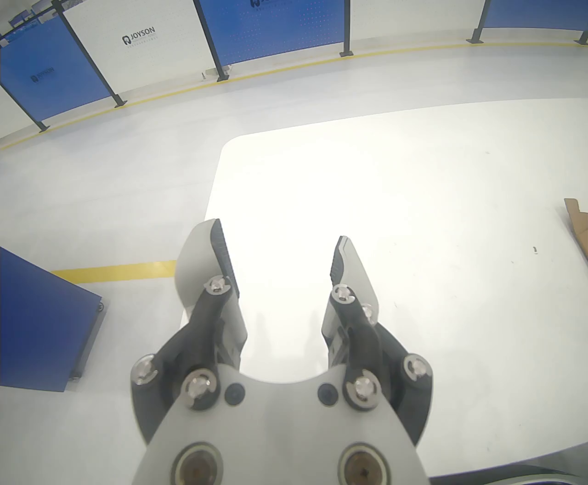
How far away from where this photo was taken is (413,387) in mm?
67

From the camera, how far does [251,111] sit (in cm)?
203.5

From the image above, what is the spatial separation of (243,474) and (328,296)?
9.63 inches

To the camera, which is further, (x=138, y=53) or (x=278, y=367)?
(x=138, y=53)

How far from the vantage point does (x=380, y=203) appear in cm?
35.4

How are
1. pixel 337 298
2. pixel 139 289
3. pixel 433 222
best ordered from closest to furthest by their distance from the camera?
pixel 337 298, pixel 433 222, pixel 139 289

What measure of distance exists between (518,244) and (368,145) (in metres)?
0.297

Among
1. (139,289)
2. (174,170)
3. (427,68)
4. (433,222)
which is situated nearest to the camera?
(433,222)

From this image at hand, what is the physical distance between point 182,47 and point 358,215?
10.763ft

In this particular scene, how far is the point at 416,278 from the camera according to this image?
277 millimetres

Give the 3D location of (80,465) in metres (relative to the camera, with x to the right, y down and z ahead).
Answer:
(-0.843, 0.916, 0.771)

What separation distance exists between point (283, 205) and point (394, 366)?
0.329m

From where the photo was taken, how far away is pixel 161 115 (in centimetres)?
232.7

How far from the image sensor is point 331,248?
0.321m

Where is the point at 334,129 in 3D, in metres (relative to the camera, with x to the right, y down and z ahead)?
(0.111, -0.255, 0.493)

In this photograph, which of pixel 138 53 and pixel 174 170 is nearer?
pixel 174 170

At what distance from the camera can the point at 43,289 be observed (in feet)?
2.656

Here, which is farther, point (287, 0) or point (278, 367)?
point (287, 0)

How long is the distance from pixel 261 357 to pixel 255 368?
1.4 cm

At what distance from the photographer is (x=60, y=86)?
2571mm

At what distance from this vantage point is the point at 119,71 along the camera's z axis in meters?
2.544

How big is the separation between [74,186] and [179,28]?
201.7 cm

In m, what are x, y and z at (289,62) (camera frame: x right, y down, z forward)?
(0.047, -2.159, 2.560)
